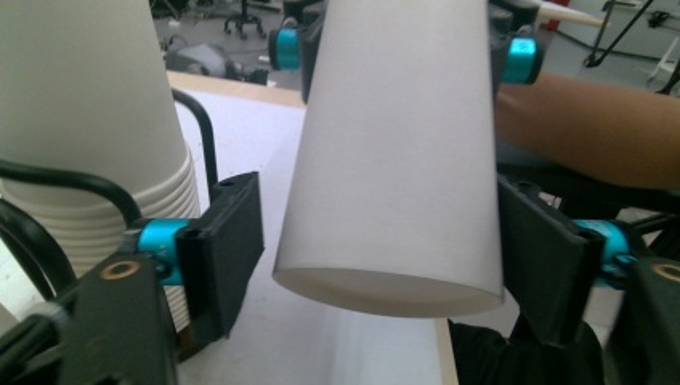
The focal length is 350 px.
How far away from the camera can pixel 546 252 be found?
0.076 metres

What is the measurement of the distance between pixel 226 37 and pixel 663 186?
3.263 meters

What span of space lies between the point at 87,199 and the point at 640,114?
39.0cm

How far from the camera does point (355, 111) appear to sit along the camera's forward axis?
0.274ft

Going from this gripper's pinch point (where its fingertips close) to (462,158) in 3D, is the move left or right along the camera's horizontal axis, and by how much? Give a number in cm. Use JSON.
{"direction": "right", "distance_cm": 1.9}

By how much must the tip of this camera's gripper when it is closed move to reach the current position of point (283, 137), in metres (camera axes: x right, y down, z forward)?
(-0.082, -0.077, 0.328)

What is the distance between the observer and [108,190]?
0.123 meters

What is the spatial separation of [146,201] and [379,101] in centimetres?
11.0

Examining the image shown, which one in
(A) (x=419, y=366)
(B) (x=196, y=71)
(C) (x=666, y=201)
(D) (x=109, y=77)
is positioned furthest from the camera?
(B) (x=196, y=71)

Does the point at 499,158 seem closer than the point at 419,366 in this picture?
No

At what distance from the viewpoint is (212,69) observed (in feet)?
5.999

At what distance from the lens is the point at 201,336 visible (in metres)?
0.080

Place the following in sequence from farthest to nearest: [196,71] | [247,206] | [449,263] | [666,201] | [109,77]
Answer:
[196,71], [666,201], [109,77], [247,206], [449,263]

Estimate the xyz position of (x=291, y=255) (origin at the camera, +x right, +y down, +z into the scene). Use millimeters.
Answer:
(-11, 15, 80)

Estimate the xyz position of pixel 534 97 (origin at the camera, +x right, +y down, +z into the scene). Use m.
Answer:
(0.166, -0.081, 0.295)

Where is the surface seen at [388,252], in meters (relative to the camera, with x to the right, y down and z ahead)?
(0.010, 0.013, 0.073)

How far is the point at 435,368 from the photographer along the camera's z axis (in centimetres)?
22.0

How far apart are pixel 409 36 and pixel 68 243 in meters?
0.150

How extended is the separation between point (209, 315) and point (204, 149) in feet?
0.464

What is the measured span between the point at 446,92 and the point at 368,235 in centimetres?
4.1

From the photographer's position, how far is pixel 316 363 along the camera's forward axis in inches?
8.36

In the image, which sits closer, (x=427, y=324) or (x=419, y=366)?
(x=419, y=366)

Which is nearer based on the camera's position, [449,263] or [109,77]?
[449,263]

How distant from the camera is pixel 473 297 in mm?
82

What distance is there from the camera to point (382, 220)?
74mm

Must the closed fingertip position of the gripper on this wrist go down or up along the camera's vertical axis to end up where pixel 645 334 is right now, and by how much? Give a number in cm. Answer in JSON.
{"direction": "down", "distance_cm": 1.7}

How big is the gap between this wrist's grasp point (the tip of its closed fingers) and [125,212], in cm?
9.1
